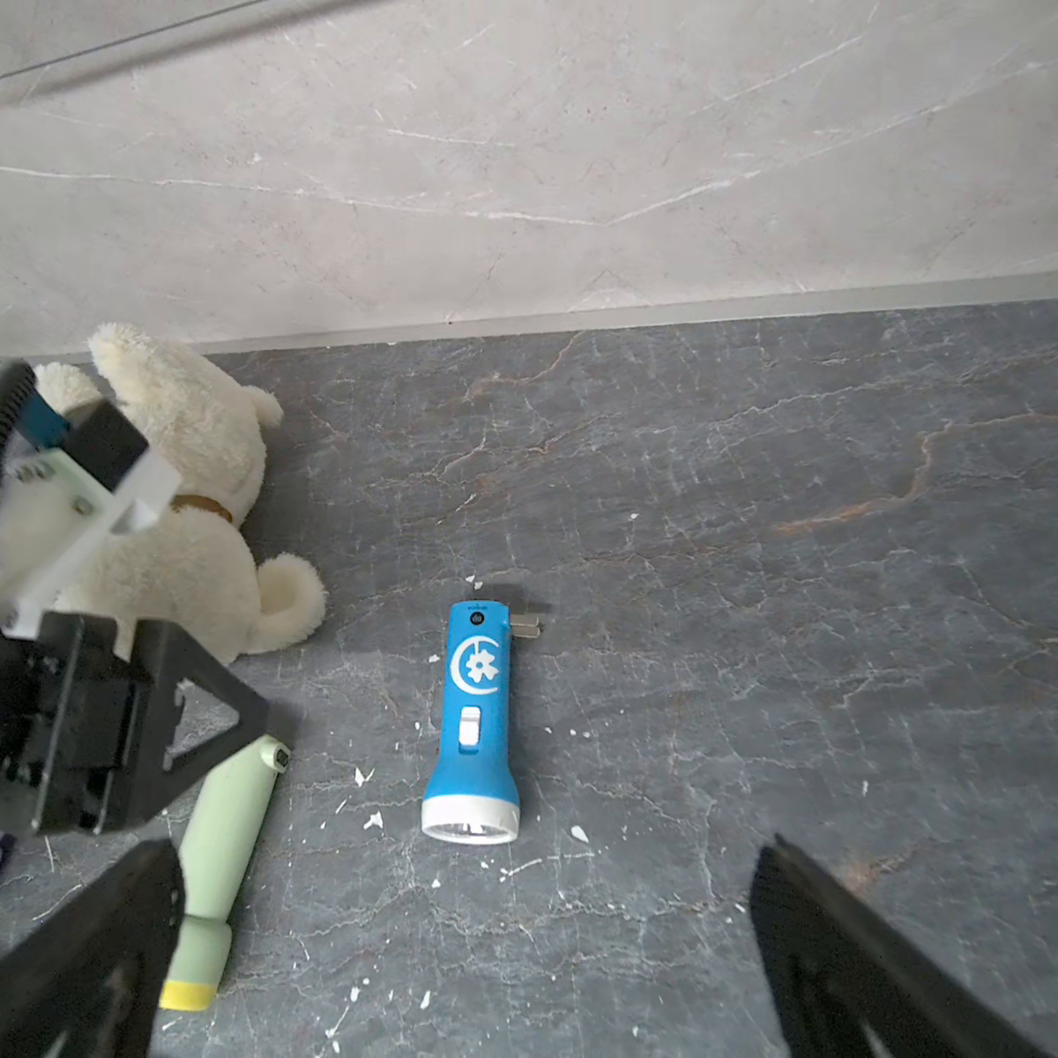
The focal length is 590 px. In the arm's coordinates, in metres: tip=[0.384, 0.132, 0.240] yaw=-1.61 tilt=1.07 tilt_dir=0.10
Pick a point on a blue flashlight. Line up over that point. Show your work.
Blue flashlight: pixel (472, 806)
Spot straight below the gripper: (590, 929)
Offset right in the picture ~ -0.046 m
Offset up in the picture ~ 0.042 m
Picture right, in the arm's axes = (cos(yaw), sin(yaw)) = (cos(-1.61), sin(-1.61)) = (-0.039, -0.999)
Picture up, in the arm's axes = (-sin(yaw), cos(yaw)) = (0.999, -0.039)
Move = offset right * picture right + offset up * picture up = -0.046 * (-0.039, -0.999) + 0.042 * (0.999, -0.039) = (0.044, 0.044) m
New position = tip + move = (0.384, 0.132) + (0.044, 0.044) = (0.428, 0.176) m
Distance to move = sqrt(0.044**2 + 0.044**2) = 0.062 m
Lined up to begin with (within 0.02 m)? 0.062 >= 0.02, so no
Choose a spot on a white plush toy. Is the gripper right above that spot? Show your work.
White plush toy: pixel (178, 570)
Spot straight below the gripper: (590, 929)
Offset right in the picture ~ -0.212 m
Offset up in the picture ~ 0.160 m
Picture right, in the arm's axes = (cos(yaw), sin(yaw)) = (cos(-1.61), sin(-1.61)) = (-0.039, -0.999)
Picture up, in the arm's axes = (-sin(yaw), cos(yaw)) = (0.999, -0.039)
Move = offset right * picture right + offset up * picture up = -0.212 * (-0.039, -0.999) + 0.160 * (0.999, -0.039) = (0.168, 0.206) m
New position = tip + move = (0.384, 0.132) + (0.168, 0.206) = (0.552, 0.338) m
Distance to move = sqrt(0.168**2 + 0.206**2) = 0.266 m
Lined up (within 0.02 m)? 0.266 >= 0.02, so no
